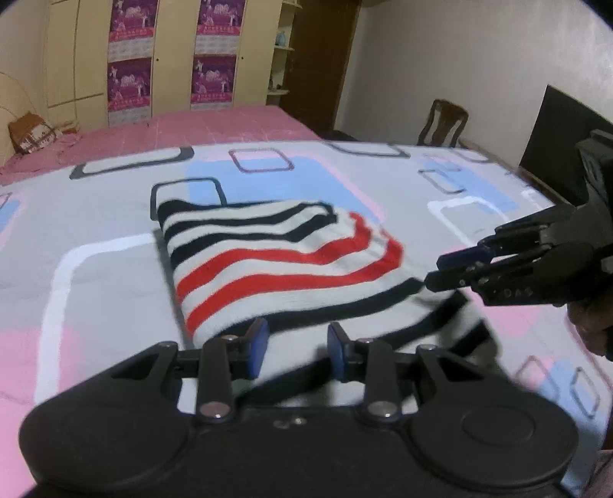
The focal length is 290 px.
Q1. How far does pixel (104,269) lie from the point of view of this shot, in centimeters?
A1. 24.2 centimeters

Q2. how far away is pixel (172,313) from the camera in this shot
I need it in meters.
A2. 0.225 meters

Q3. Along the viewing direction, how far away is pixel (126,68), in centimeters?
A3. 158.4 centimeters

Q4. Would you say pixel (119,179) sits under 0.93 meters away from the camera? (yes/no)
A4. yes

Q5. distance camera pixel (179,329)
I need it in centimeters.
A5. 21.5 centimeters

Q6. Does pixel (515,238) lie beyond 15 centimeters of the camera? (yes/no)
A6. yes

